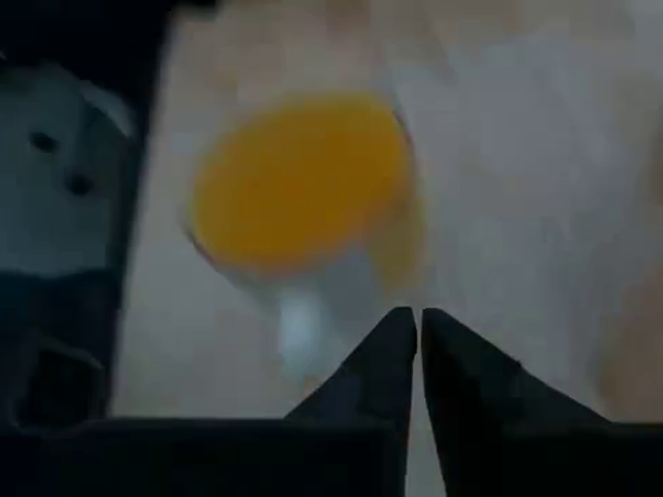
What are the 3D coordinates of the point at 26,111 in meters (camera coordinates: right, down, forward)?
(-1.278, -0.580, 1.990)

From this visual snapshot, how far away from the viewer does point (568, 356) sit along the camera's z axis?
193 mm

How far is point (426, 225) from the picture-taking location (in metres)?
0.258

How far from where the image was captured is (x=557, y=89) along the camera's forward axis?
0.944ft

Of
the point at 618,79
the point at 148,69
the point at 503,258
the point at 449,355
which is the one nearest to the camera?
the point at 449,355

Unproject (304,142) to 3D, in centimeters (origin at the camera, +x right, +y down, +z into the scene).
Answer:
(-1.0, -4.0, 17.2)

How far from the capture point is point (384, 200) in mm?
146

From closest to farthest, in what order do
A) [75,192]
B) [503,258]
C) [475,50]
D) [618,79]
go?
[503,258] → [618,79] → [475,50] → [75,192]

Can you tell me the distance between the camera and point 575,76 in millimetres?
289

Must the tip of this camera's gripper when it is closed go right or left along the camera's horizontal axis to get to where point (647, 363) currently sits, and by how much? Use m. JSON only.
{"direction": "right", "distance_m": 0.117}

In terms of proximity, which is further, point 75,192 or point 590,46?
point 75,192

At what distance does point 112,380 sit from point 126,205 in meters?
0.142

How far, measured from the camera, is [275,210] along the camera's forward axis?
157 millimetres

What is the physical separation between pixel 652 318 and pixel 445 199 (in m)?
0.124

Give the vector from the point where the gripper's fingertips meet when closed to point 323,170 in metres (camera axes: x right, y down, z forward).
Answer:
(-0.023, -0.047, 0.053)

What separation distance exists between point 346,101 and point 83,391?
7.92 inches

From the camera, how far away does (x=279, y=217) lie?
15.5 centimetres

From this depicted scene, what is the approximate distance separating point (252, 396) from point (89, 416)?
86 mm

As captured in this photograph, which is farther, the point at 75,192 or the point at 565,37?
the point at 75,192

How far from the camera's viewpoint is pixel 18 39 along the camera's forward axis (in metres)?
0.535

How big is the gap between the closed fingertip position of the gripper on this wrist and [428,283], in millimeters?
132

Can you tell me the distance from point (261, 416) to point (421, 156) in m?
0.184

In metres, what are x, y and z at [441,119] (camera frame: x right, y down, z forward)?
(0.076, -0.090, 0.304)

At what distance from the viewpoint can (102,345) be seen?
0.906 ft

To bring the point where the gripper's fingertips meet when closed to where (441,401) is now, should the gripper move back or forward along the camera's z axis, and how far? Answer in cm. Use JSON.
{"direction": "back", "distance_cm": 2.8}

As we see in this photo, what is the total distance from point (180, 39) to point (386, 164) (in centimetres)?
42.5
